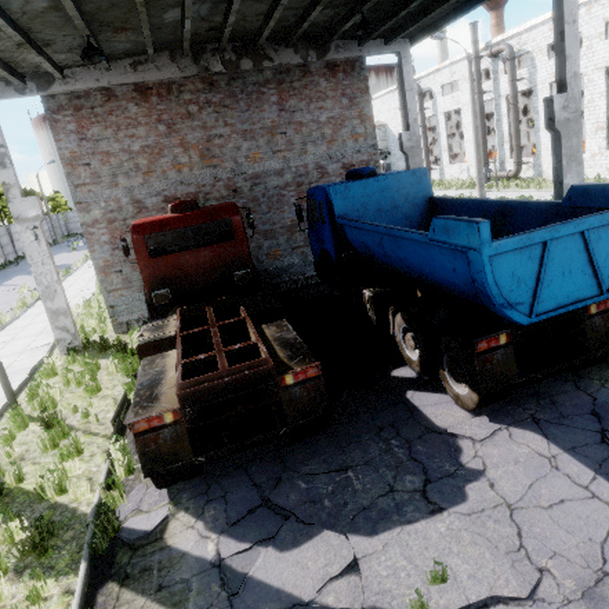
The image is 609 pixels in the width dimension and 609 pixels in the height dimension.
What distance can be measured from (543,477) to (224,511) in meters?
4.28

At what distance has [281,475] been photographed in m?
6.85

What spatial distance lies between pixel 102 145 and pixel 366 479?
12.8 meters

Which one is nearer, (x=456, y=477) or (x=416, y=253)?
(x=456, y=477)

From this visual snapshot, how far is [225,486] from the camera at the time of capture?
6.88m

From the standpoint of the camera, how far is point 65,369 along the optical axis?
12.5 m

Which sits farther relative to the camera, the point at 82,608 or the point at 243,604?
the point at 82,608

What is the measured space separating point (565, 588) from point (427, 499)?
173 centimetres

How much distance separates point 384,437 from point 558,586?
3076 millimetres

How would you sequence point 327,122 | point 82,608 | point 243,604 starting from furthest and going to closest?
1. point 327,122
2. point 82,608
3. point 243,604

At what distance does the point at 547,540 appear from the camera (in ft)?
16.1

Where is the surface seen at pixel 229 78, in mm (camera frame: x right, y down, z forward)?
(-2458, -7553, 14267)

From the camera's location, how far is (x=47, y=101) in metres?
13.2

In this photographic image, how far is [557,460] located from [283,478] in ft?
12.5

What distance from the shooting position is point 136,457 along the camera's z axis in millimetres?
8110

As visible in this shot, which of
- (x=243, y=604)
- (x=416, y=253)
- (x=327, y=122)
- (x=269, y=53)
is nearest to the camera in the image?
(x=243, y=604)

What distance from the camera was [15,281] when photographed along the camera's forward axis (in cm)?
3260

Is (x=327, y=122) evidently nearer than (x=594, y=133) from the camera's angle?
Yes

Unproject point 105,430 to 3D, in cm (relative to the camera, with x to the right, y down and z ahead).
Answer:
(-395, 246, 926)

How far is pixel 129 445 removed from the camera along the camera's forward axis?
28.0 ft

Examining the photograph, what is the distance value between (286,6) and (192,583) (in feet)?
40.6

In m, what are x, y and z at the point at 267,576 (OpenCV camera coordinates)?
(-0.41, 3.05, 5.28)

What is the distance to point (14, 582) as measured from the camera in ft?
19.8
